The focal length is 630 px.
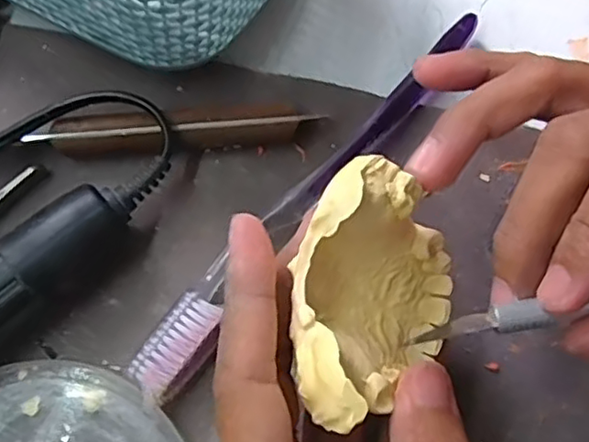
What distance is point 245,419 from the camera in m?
0.152

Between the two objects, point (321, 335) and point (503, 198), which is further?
point (503, 198)

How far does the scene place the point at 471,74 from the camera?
0.645ft

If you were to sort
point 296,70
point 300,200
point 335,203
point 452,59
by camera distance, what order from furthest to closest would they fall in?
point 296,70
point 300,200
point 452,59
point 335,203

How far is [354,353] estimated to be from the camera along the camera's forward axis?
0.170m

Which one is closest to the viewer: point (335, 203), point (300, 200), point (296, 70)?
point (335, 203)

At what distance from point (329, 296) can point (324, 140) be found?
0.087m

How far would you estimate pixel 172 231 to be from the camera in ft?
0.768

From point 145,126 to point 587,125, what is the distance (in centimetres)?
14.7

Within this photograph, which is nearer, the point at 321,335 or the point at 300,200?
the point at 321,335

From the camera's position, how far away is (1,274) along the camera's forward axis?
0.198 m

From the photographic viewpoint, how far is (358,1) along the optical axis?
27.1cm

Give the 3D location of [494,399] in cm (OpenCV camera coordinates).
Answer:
(6.8, 6.1, 21.4)

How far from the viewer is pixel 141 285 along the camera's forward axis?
0.748ft

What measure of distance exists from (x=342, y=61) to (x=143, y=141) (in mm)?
88

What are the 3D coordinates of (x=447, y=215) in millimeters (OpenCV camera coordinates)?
(57, -2, 234)

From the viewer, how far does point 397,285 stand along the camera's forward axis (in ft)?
0.609

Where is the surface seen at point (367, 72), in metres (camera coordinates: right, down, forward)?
(0.030, -0.061, 0.257)

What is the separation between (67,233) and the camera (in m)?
0.206

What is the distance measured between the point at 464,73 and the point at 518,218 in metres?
0.055

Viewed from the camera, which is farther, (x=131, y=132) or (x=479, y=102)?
(x=131, y=132)

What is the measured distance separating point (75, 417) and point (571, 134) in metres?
0.175

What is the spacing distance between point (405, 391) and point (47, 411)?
0.122 metres
